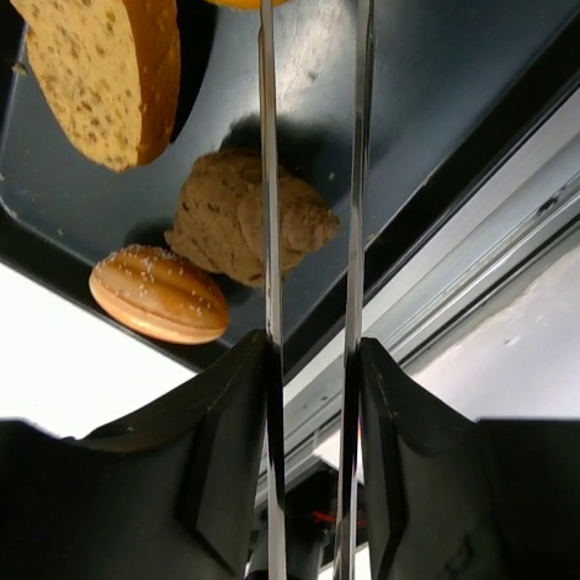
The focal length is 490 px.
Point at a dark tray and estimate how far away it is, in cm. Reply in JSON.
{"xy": [475, 63], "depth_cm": 21.5}
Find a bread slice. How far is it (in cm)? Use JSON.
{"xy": [101, 44], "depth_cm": 19.1}
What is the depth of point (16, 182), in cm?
29.3
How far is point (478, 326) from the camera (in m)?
0.293
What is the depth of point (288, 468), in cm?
42.7
